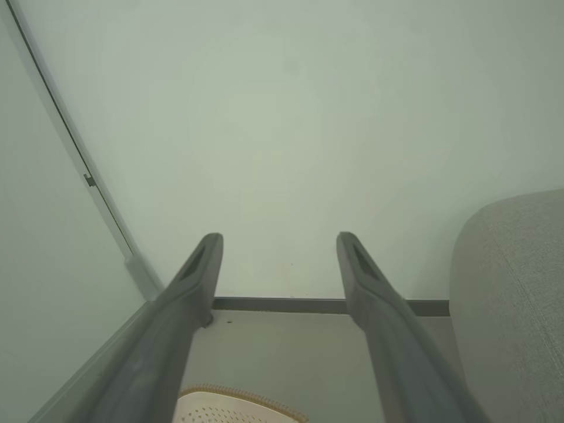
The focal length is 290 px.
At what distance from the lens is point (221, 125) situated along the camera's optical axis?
618mm

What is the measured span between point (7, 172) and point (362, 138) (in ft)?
2.469

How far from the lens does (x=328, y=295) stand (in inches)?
28.01

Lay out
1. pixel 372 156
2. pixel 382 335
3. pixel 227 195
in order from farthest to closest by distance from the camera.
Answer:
pixel 227 195 → pixel 372 156 → pixel 382 335

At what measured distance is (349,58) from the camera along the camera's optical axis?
1.601 feet

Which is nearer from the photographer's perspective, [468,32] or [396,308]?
[396,308]

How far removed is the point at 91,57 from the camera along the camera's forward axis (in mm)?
654

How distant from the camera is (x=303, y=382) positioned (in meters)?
0.583

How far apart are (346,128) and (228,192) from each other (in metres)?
0.305

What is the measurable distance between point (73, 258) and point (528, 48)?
3.278 feet

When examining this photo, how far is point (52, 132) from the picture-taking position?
0.723m

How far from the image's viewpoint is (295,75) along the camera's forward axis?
52.7 cm

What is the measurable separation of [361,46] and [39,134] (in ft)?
2.439

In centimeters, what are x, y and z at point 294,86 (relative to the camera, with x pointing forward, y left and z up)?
(53.7, -2.4, 22.6)

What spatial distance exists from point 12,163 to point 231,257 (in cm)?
53.1

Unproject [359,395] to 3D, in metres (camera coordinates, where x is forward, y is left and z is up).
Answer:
(0.525, -0.153, -0.359)

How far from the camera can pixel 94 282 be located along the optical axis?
0.758m

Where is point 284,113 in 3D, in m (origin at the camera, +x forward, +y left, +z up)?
(0.562, -0.006, 0.187)

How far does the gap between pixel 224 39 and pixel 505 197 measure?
57.7cm

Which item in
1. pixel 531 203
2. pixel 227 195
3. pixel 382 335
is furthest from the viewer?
pixel 227 195

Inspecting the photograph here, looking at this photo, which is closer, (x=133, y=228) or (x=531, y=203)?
(x=531, y=203)

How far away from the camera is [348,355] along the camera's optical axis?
61.7cm

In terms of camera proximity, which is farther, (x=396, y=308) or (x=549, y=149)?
(x=549, y=149)
